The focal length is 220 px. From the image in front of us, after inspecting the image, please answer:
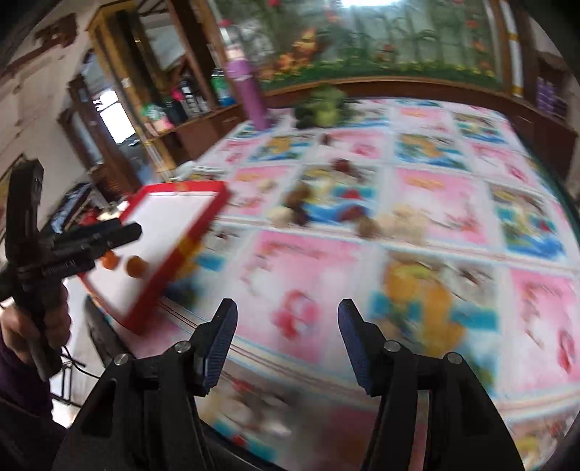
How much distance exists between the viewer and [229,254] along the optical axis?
256mm

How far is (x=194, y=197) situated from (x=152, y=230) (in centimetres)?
9.7

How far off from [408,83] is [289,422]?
1383mm

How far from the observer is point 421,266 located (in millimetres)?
175

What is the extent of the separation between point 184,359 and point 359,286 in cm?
15.2

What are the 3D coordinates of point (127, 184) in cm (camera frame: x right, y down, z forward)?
(-264.9, -100.4, 290.7)

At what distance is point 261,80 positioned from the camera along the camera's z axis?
3.914 feet

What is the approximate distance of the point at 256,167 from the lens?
0.392 m

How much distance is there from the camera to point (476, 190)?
209 mm

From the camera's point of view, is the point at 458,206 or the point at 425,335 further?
the point at 458,206

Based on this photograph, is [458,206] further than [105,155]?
No

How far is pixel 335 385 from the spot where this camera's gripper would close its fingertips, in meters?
0.072

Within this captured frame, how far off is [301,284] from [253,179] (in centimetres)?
23.0

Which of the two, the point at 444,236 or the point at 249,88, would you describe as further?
the point at 249,88

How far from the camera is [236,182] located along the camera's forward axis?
374 millimetres

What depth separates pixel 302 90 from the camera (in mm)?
1109

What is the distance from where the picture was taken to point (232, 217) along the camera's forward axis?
1.003 ft

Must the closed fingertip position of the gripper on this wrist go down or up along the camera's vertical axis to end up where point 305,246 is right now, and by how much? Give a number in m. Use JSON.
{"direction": "up", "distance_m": 0.035}

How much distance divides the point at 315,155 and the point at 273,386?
34.4 cm

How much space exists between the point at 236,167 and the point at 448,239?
1.264 feet

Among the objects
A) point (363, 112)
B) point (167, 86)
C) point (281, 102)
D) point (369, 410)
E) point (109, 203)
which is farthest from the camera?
point (109, 203)

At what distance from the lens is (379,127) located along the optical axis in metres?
0.388

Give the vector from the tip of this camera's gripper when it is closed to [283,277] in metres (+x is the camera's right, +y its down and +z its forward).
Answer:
(-0.005, -0.005, 0.083)

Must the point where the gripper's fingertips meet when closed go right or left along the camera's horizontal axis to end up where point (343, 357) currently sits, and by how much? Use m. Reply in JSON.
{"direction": "right", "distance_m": 0.040}

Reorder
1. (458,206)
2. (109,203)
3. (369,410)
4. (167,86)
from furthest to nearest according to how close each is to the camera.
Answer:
1. (109,203)
2. (167,86)
3. (458,206)
4. (369,410)

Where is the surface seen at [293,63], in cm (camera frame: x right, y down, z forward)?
(3.7, -110.1, 102.9)

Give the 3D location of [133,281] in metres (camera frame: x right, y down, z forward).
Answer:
(-0.219, 0.053, 0.262)
